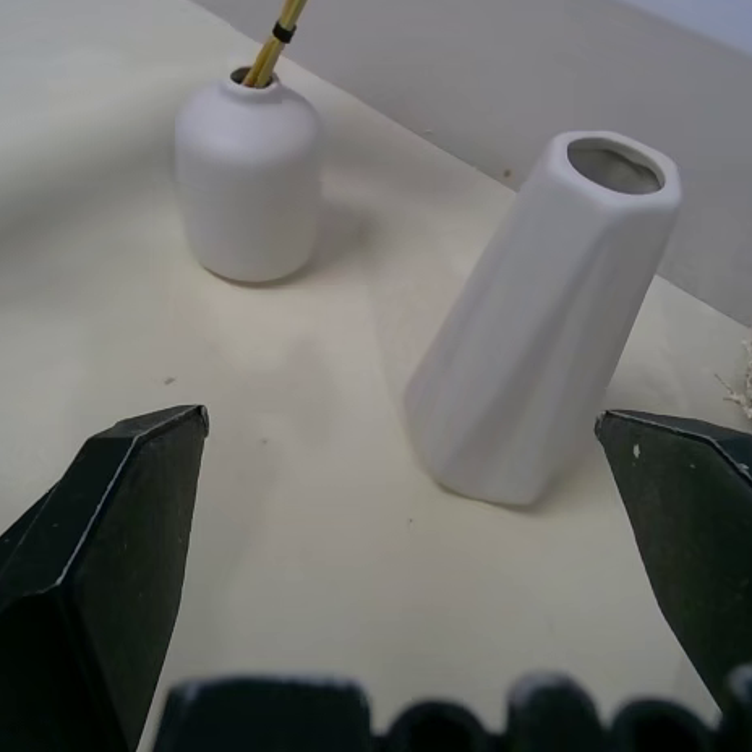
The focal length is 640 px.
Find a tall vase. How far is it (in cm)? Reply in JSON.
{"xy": [506, 391], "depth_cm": 23.8}
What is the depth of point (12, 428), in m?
0.27
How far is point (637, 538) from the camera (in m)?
0.09
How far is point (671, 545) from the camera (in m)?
0.08
